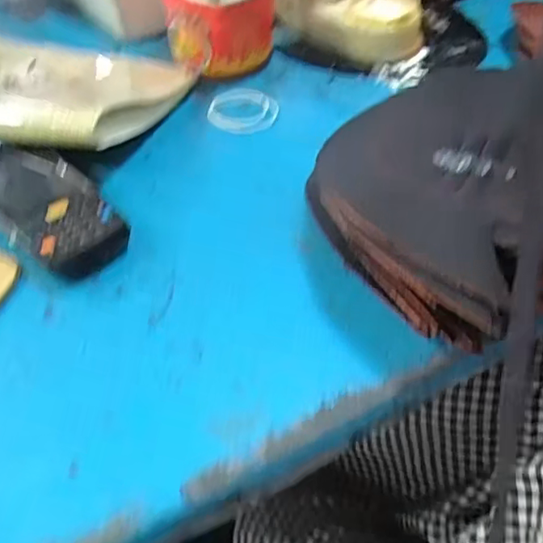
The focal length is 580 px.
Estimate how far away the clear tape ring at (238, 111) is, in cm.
53.5
